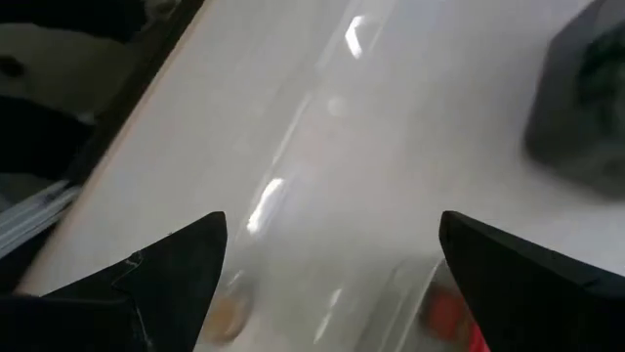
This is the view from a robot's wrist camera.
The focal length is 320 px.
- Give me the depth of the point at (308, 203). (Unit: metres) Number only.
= 0.291
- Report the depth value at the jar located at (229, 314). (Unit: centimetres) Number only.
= 22.6
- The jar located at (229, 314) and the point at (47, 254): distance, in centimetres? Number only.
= 17.0
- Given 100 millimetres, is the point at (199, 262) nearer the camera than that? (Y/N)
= Y
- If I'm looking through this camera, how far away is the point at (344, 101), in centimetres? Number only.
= 31.6
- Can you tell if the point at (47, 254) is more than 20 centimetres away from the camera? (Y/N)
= Y
